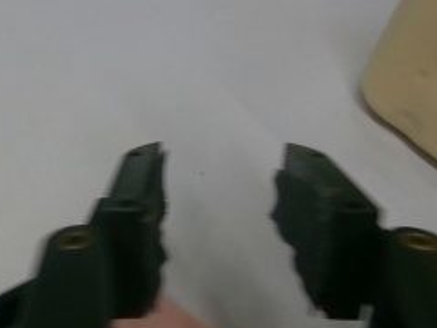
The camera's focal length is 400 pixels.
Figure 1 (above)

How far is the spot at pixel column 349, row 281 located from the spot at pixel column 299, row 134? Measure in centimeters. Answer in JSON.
{"result_cm": 11.5}
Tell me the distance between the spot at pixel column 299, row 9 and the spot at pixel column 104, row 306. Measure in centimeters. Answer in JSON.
{"result_cm": 22.5}
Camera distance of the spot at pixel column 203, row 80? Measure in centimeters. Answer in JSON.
{"result_cm": 19.9}
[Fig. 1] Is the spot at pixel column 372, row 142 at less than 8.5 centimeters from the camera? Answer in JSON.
{"result": false}
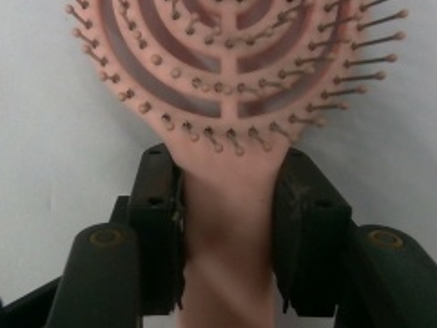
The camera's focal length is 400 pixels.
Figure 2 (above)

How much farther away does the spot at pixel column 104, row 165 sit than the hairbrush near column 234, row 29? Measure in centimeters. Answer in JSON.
{"result_cm": 2.7}
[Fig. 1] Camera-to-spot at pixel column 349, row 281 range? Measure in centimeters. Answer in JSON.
{"result_cm": 7.8}
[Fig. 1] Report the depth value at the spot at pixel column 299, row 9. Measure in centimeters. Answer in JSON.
{"result_cm": 23.9}
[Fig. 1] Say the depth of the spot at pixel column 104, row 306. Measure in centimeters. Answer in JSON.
{"result_cm": 5.5}
